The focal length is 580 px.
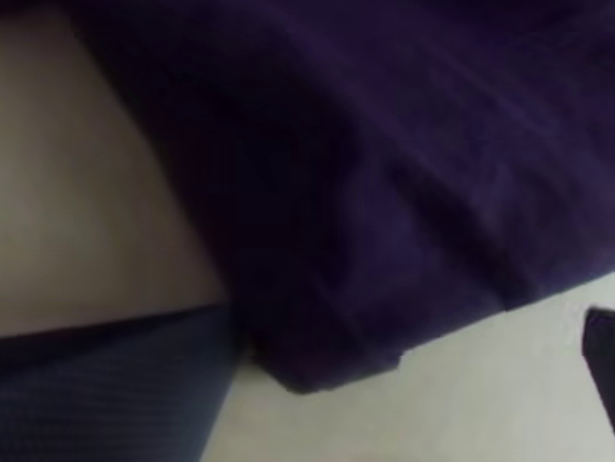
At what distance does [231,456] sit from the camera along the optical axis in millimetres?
126

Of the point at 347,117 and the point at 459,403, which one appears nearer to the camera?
the point at 347,117

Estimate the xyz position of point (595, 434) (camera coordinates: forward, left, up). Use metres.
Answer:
(0.143, -0.078, -0.060)

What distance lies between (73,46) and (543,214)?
118 mm

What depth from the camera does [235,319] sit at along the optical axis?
112mm

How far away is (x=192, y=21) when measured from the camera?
114 millimetres

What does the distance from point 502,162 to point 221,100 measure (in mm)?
64

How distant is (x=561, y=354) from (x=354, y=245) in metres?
0.070

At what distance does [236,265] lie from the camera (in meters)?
0.121

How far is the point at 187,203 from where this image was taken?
125 mm

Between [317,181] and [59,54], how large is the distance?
69mm

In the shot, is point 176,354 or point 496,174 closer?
point 176,354

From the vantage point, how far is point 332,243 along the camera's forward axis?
11.8 cm

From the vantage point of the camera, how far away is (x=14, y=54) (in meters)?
0.124

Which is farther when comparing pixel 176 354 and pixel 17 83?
pixel 17 83

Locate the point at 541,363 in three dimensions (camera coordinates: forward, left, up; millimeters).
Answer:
(142, -60, -36)

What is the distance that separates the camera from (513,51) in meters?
0.127
